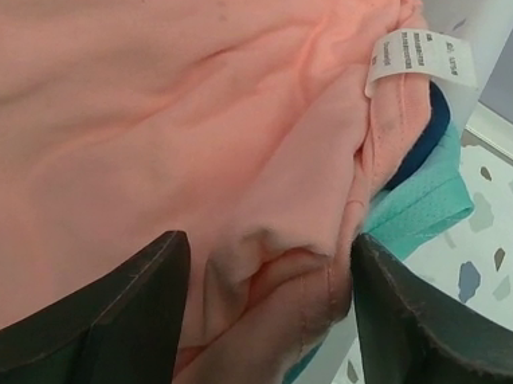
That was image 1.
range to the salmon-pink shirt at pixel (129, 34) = 17.4 cm
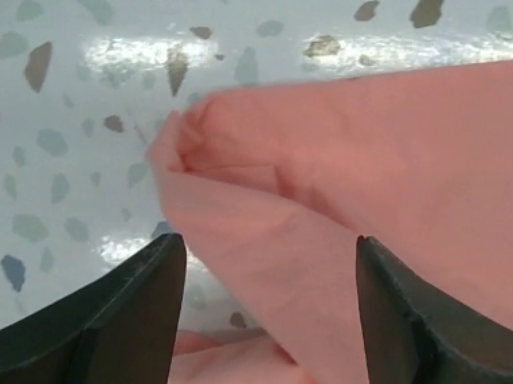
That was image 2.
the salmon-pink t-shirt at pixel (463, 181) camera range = 27.8 cm
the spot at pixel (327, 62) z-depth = 27.2 cm
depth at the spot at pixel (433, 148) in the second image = 27.6 cm
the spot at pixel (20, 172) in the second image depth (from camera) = 29.8 cm
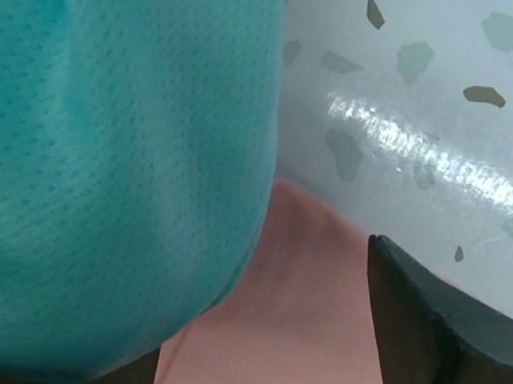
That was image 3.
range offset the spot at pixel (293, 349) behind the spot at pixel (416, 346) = 9.3 cm
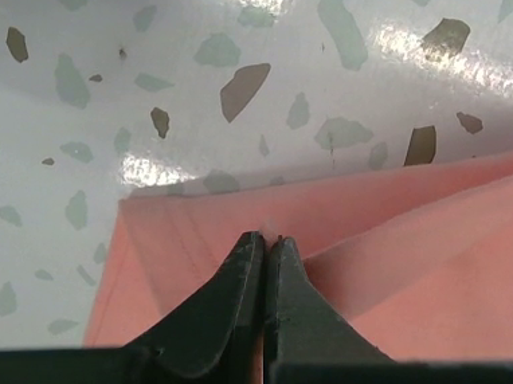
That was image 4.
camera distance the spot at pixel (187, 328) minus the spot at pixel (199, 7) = -11.6 cm
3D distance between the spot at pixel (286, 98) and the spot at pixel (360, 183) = 4.5 cm
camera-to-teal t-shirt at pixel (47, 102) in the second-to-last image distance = 6.7 cm
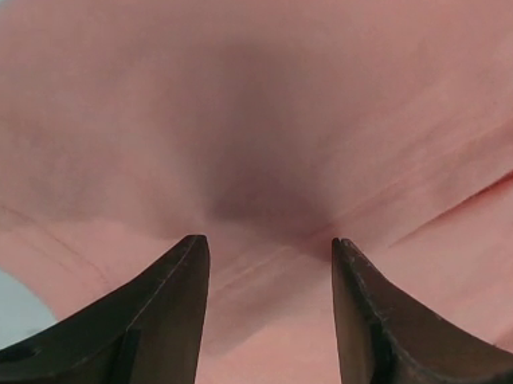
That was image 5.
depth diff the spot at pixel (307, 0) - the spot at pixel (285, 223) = -3.9 cm
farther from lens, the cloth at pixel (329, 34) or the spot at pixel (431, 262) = The spot at pixel (431, 262)
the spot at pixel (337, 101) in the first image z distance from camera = 15.8 cm
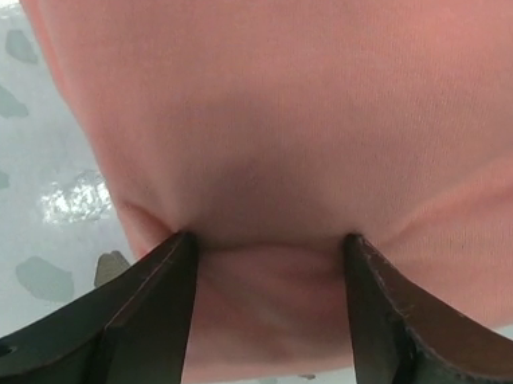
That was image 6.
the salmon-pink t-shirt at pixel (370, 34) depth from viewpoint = 13.2 cm
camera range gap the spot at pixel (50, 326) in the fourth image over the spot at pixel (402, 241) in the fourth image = 4.8 cm
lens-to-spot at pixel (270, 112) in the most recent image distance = 14.0 cm
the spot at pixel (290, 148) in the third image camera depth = 17.1 cm
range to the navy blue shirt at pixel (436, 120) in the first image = 15.8 cm
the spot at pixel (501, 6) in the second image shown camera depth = 25.8 cm
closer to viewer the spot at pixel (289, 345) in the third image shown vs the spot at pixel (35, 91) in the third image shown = The spot at pixel (35, 91) in the third image shown
